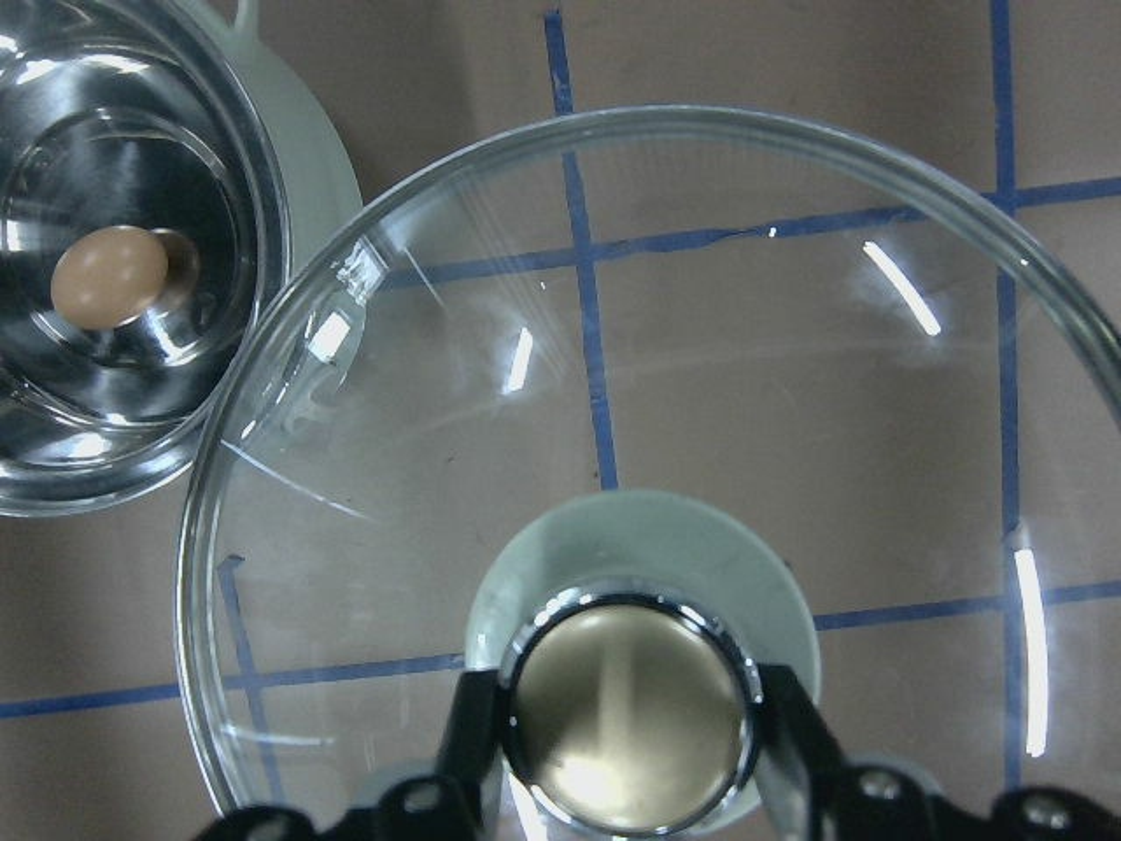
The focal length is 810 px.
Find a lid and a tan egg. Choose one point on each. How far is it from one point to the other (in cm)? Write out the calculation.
Lid: pixel (748, 314), depth ≈ 46.2 cm
Tan egg: pixel (111, 275), depth ≈ 39.8 cm
Difference across the image ≈ 32.6 cm
Depth difference = 46.2 - 39.8 = 6.4 cm
Straight-line distance = sqrt(difference across the image^2 + depth difference^2) = sqrt(32.6^2 + 6.4^2) = 33.2 cm
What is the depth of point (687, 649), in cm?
14.9
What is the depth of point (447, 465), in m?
0.46
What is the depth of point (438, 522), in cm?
45.9
